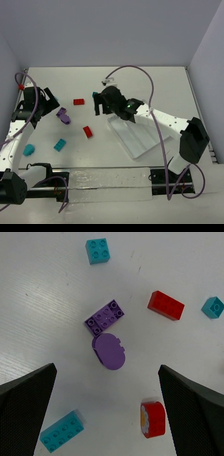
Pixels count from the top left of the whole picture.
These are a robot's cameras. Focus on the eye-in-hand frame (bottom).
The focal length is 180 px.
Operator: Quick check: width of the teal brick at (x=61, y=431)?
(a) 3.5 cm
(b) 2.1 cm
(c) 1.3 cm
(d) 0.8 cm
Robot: a
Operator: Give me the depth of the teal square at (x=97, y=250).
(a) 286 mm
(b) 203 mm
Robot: a
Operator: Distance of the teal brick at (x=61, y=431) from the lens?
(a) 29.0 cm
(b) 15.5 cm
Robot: a
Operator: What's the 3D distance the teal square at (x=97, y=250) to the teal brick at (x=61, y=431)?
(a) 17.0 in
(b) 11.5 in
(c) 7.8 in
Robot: b
